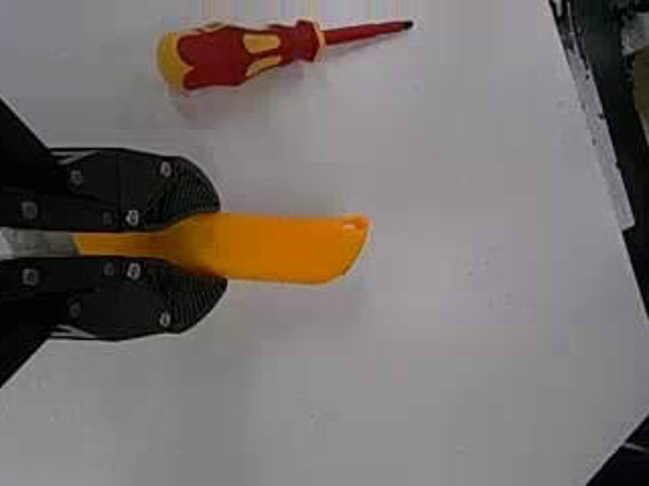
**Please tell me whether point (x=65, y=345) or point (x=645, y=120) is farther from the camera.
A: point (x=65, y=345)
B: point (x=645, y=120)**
B

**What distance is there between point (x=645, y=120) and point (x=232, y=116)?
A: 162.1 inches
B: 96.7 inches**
B

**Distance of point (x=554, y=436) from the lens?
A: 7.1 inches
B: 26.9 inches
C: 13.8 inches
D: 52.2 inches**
C

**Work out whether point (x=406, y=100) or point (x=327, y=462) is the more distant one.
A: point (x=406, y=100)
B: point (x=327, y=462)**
A

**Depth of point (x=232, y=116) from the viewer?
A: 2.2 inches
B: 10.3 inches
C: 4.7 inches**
B

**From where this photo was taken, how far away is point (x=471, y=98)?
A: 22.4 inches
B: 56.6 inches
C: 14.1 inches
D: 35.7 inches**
C

